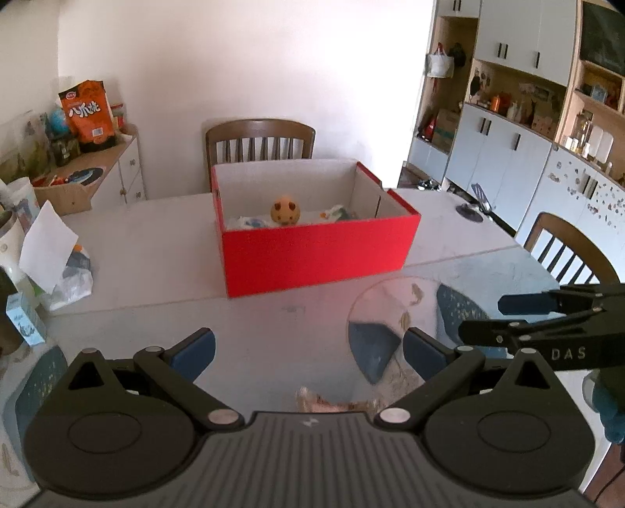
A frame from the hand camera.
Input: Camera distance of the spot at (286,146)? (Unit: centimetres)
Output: around 119.1 centimeters
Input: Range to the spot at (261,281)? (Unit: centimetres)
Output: around 37.7 centimeters
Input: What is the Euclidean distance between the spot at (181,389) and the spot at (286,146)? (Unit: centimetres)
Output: around 124.2 centimeters
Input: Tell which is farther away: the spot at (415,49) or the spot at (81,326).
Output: the spot at (415,49)
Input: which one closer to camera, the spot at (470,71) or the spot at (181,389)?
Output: the spot at (181,389)
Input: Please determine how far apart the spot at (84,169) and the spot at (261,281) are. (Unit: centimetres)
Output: around 71.1 centimeters
